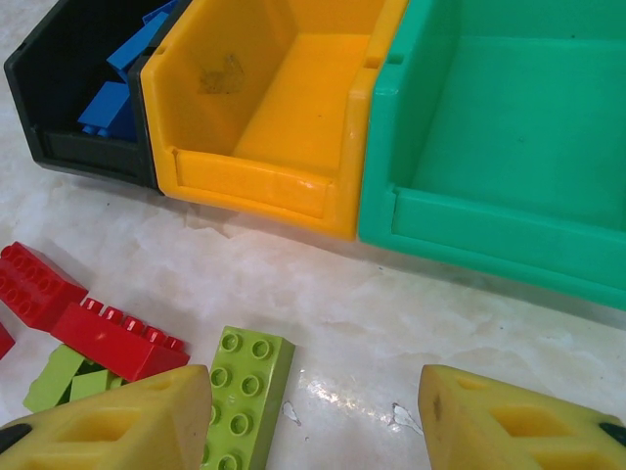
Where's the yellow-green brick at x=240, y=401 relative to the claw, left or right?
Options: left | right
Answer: left
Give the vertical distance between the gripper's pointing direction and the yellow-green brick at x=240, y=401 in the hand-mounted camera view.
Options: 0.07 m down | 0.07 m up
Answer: 0.07 m down
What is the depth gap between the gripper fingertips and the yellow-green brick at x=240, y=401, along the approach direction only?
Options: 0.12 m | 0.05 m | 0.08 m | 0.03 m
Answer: 0.05 m
